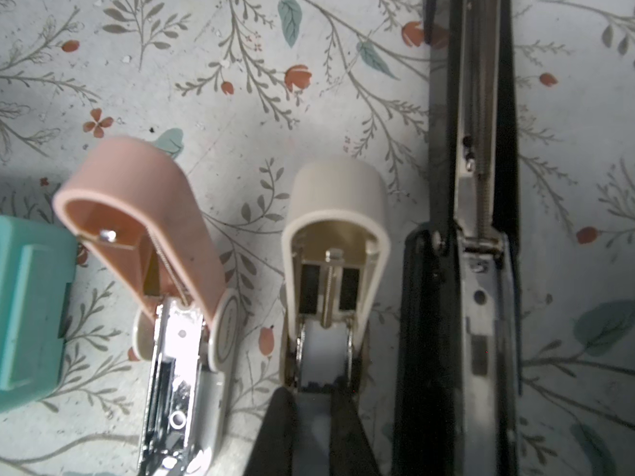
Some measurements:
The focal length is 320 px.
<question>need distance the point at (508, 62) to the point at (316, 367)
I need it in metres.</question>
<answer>0.113 m.</answer>
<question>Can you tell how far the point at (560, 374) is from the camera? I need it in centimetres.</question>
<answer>12.2 cm.</answer>
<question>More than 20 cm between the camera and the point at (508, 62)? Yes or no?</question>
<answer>No.</answer>
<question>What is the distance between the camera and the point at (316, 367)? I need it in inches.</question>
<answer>4.0 in.</answer>
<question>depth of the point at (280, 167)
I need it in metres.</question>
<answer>0.133 m.</answer>
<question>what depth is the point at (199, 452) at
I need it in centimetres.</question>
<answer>11.2 cm.</answer>
